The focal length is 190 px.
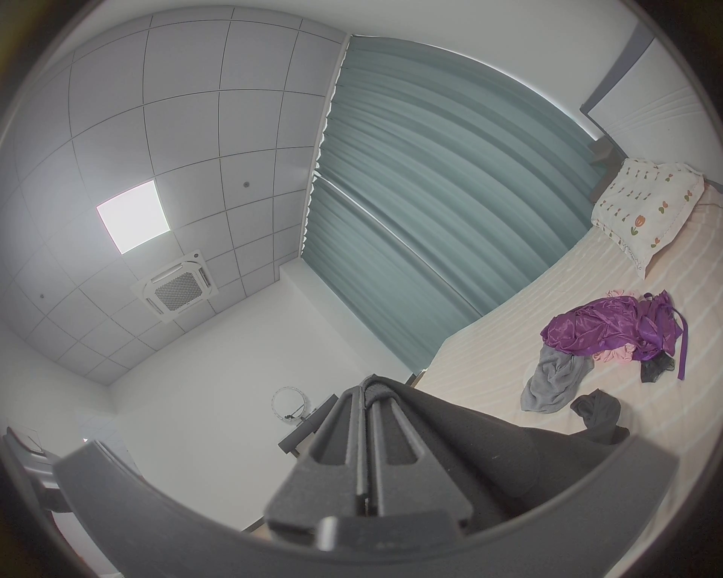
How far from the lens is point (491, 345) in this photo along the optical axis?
950 mm

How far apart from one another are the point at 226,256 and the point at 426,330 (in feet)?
9.04

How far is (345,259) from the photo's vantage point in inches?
106.68

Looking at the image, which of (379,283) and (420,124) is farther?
(379,283)

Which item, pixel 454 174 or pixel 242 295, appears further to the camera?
pixel 242 295

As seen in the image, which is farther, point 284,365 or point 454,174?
point 284,365

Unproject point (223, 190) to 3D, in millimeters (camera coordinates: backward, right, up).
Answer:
(-1597, -1398, 1008)

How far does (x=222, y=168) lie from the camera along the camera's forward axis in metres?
1.43

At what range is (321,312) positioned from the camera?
121.55 inches

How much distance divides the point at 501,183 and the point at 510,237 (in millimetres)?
413

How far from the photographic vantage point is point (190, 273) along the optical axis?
6.286 feet

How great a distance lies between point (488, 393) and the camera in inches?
25.88

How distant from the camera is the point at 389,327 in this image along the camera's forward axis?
9.136 feet

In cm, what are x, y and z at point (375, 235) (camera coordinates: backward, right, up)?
(-215.9, 16.4, 60.5)

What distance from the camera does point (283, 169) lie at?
6.465 ft

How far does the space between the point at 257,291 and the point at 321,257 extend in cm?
134.0

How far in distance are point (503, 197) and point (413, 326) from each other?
177.5 centimetres

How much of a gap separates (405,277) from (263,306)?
2424 mm

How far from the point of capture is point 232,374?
2.45m

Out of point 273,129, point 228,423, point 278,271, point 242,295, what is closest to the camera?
point 273,129

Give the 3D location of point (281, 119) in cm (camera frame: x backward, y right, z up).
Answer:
(-145.6, -78.7, 168.0)

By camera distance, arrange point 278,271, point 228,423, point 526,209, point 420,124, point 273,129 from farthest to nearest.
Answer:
1. point 278,271
2. point 228,423
3. point 273,129
4. point 420,124
5. point 526,209

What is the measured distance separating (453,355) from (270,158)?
8.341 feet
